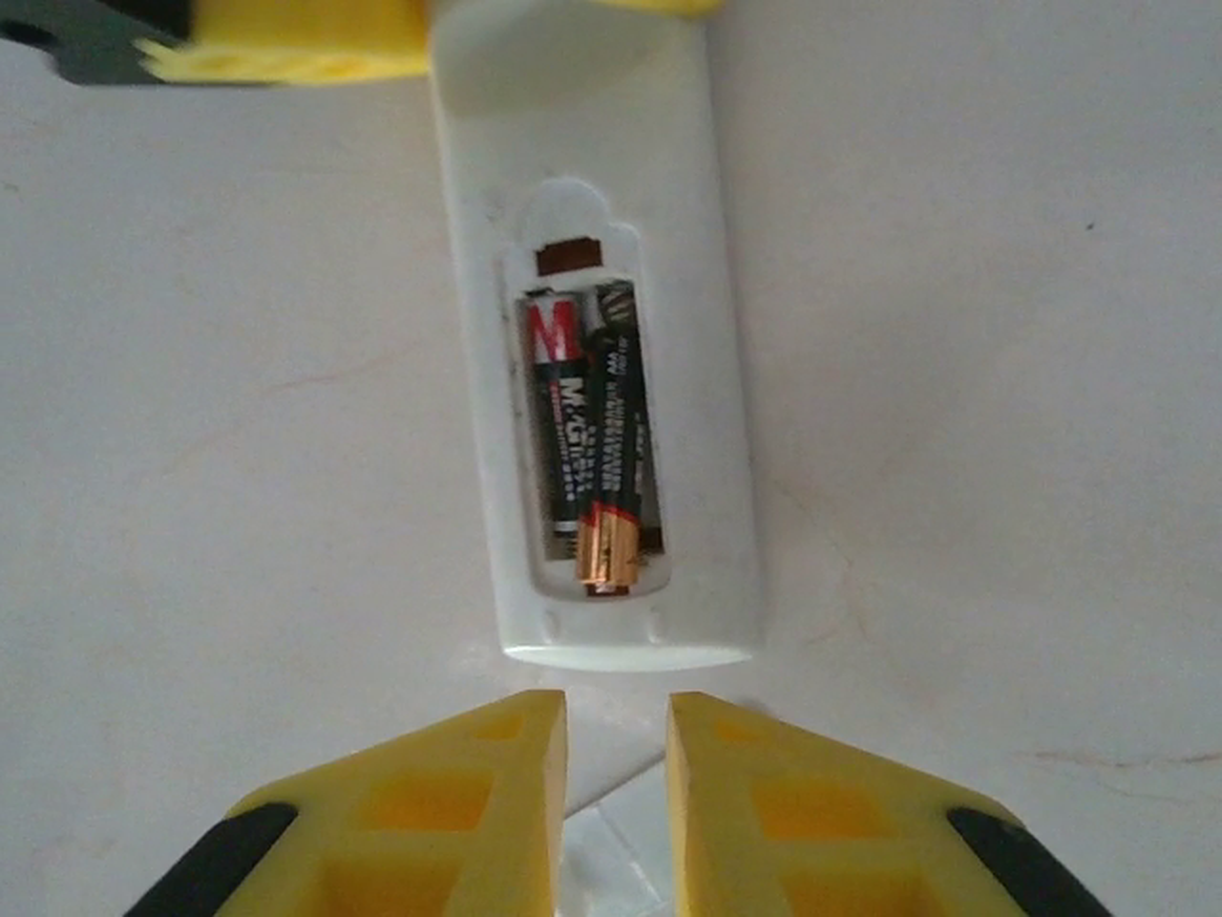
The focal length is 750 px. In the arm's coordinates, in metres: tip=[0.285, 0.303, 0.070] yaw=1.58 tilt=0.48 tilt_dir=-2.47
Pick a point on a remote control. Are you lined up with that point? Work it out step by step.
Remote control: pixel (573, 136)
Where the gripper would land: (679, 641)
Offset right in the image ~ -0.019 m
Offset up in the image ~ 0.084 m
Image right, in the arm's axes = (cos(yaw), sin(yaw)) = (cos(1.58), sin(1.58)) = (-0.009, 1.000)
Image up, in the arm's axes = (-sin(yaw), cos(yaw)) = (-1.000, -0.009)
Move = offset right * image right + offset up * image up = -0.019 * (-0.009, 1.000) + 0.084 * (-1.000, -0.009) = (-0.084, -0.020) m
Target = tip + move = (0.285, 0.303) + (-0.084, -0.020) = (0.201, 0.283) m
Length of the move = sqrt((-0.084)**2 + (-0.020)**2) = 0.086 m
Lined up (within 0.02 m)? 0.086 >= 0.02, so no
